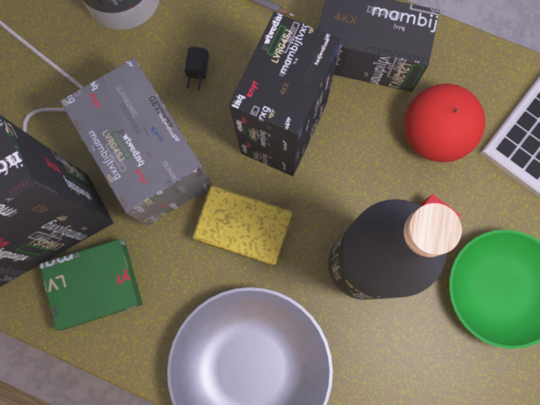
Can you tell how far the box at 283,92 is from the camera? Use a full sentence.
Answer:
The depth of the box at 283,92 is 504 millimetres.
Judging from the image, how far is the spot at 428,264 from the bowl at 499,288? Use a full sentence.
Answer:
A straight line from the spot at 428,264 to the bowl at 499,288 would be 257 millimetres long.
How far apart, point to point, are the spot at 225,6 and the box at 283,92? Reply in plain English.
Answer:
Straight-line distance, the spot at 225,6 to the box at 283,92: 245 millimetres.
